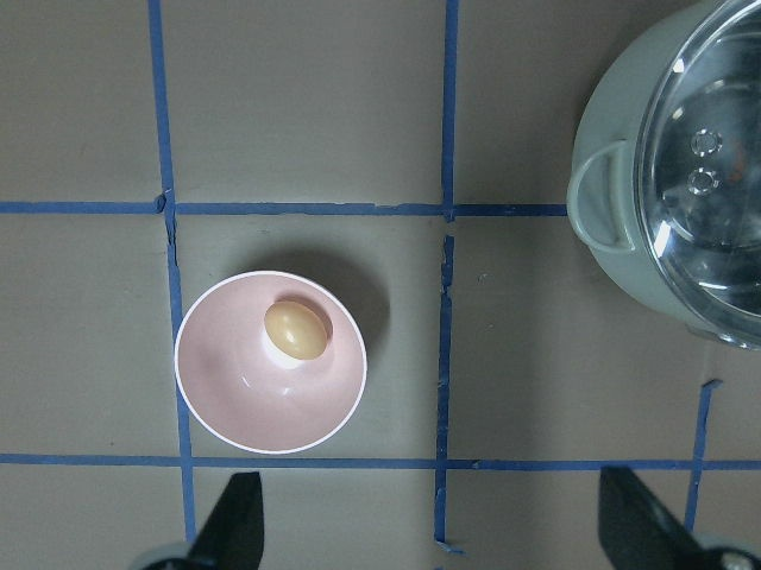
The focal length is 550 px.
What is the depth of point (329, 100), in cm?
45.3
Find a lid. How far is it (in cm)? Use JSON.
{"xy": [698, 149], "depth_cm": 41.6}
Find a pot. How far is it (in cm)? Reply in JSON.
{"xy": [680, 76], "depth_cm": 32.3}
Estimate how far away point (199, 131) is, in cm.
45.8
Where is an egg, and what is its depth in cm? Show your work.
Location: (294, 329)
Opposite edges: (271, 305), (320, 354)
Apparent span = sqrt((320 - 271)^2 + (354 - 305)^2) = 69 px
True span: about 5.8 cm
Depth = focal length * true span / apparent span = 550 * 5.8 / 69 = 46.2 cm
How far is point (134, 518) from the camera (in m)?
0.529
